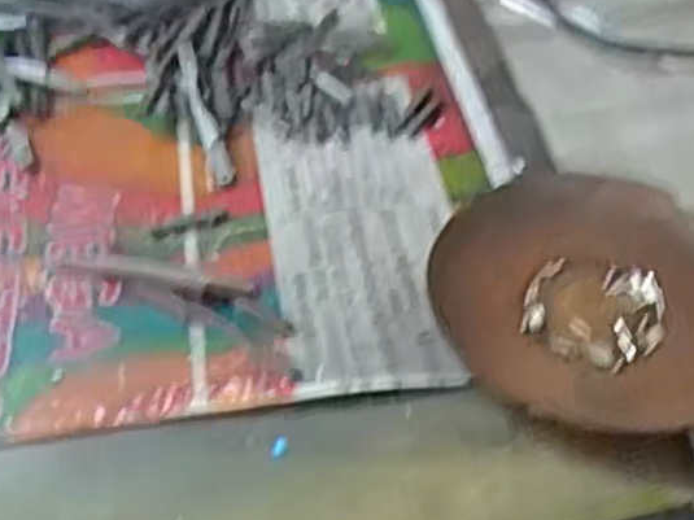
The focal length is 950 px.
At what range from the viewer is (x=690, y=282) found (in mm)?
326

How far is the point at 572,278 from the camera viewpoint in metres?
0.334

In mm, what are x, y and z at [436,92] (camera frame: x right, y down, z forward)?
(40, -74, 422)

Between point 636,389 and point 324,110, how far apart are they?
0.185 m

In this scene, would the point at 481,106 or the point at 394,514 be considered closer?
the point at 394,514

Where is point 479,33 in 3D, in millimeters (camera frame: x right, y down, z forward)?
(64, -110, 460)

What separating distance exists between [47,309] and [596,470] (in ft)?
0.629

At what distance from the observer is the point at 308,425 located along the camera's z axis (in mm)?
296

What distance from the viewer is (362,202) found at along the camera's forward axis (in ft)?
1.221

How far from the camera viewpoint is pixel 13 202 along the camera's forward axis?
37.5 cm

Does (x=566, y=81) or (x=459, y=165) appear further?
(x=566, y=81)

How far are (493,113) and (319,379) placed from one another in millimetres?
165

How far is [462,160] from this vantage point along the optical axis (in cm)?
39.1

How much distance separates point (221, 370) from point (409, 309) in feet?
0.222

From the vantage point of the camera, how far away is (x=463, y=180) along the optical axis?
0.383 m

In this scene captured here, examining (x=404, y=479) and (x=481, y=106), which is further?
(x=481, y=106)

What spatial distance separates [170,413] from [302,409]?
41mm

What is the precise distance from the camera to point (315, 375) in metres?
0.308

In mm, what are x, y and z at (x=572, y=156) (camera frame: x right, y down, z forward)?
(95, -44, 396)

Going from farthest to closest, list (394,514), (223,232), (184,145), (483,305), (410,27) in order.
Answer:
(410,27) > (184,145) > (223,232) > (483,305) > (394,514)

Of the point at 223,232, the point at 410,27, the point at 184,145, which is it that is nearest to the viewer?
the point at 223,232

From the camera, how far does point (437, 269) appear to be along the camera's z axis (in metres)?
0.324

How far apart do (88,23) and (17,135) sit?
7.9cm
